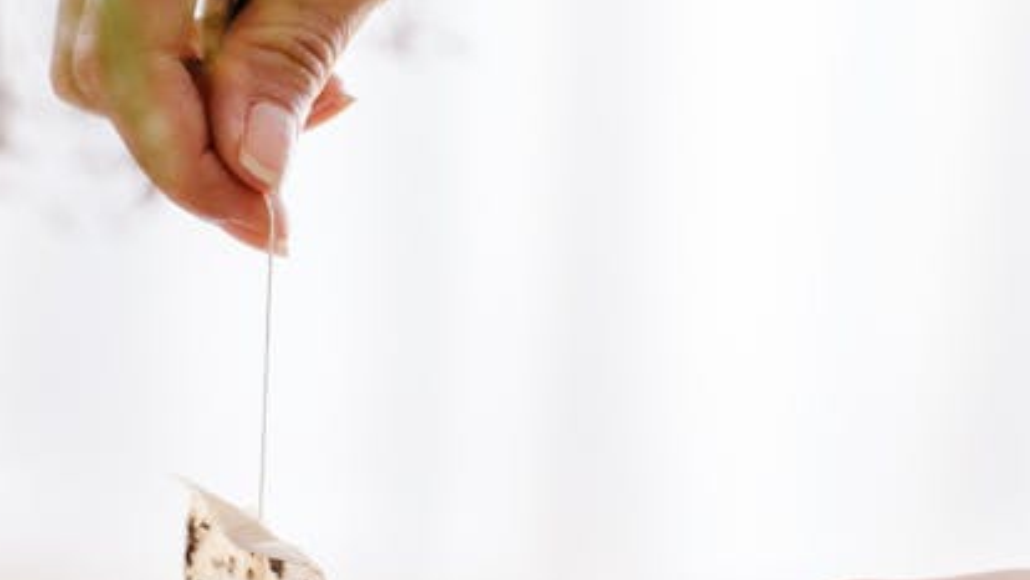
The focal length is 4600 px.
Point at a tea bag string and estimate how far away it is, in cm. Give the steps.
Position in the image: (267, 352)
Edge pixels: (262, 521), (272, 195)
Apparent span = √((272 - 262)² + (521 - 195)²) = 326 px
Real span ≈ 5.4 cm
Depth = focal length · real span / apparent span = 4600 · 5.4 / 326 = 76.2 cm
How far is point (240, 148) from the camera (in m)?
0.760
